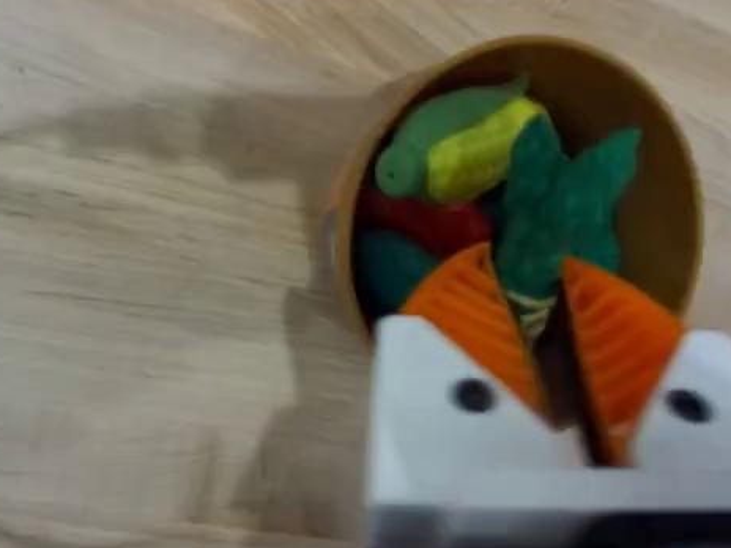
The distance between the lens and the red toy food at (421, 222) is 9 in.
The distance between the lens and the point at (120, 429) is 10 in.
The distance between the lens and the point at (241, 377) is 11 in.
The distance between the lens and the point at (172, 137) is 10 in.
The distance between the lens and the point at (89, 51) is 10 in.
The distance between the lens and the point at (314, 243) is 11 in.
